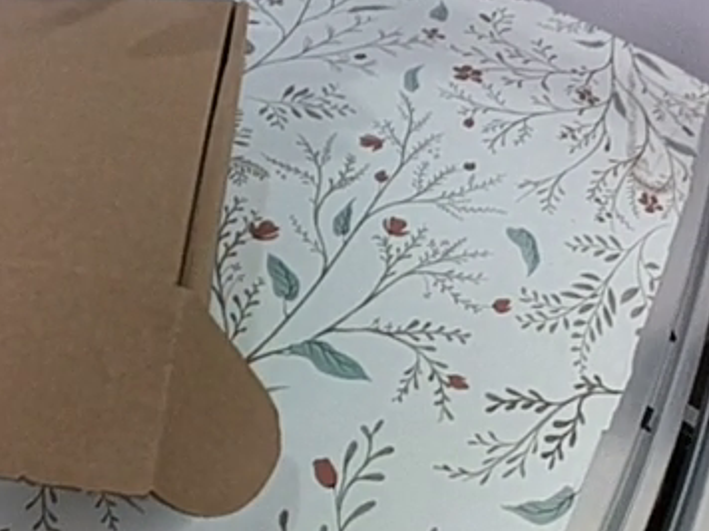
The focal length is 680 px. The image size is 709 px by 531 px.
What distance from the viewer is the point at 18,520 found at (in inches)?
7.18

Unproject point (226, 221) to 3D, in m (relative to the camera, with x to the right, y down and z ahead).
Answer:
(-0.054, -0.018, 0.279)

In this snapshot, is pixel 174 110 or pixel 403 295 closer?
pixel 174 110

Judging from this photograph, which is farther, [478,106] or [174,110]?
[478,106]

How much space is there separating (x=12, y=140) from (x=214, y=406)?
113mm

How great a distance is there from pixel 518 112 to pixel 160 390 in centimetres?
28.9

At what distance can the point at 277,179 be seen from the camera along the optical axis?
30.1cm

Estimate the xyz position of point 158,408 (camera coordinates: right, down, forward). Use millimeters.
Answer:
(-41, 30, 135)

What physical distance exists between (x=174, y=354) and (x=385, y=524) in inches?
3.87

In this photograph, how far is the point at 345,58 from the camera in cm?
37.9

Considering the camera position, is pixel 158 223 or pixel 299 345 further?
pixel 299 345

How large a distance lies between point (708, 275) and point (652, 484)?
13.0 cm

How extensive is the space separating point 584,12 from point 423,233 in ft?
1.138

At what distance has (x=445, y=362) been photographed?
0.250 metres

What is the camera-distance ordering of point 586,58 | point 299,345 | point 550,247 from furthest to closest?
point 586,58, point 550,247, point 299,345

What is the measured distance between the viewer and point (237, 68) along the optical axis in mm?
249

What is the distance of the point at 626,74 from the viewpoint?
425 millimetres

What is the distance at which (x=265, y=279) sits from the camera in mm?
263

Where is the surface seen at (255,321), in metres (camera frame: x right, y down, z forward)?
(-0.036, 0.021, 0.248)

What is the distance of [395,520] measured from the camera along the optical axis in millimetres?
206

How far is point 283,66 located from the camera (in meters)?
0.365

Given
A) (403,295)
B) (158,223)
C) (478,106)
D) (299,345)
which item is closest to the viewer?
(158,223)

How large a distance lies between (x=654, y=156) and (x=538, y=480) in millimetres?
225
